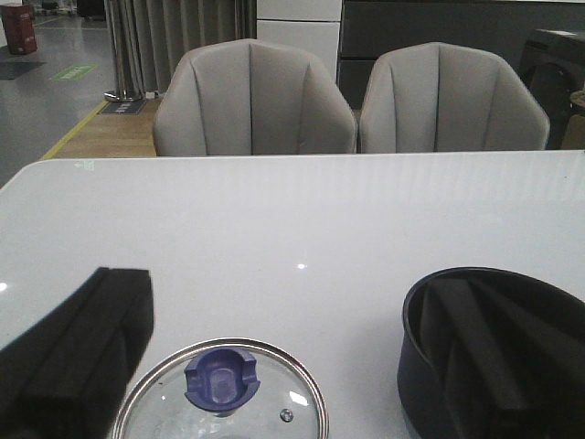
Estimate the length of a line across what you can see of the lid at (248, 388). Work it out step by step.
Real size ≈ 16.3 cm
Opposite edges: (134, 388), (317, 388)
Size in pixels = 317 - 134 = 183 px
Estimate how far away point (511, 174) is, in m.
0.849
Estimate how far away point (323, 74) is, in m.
1.120
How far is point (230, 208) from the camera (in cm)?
70.9
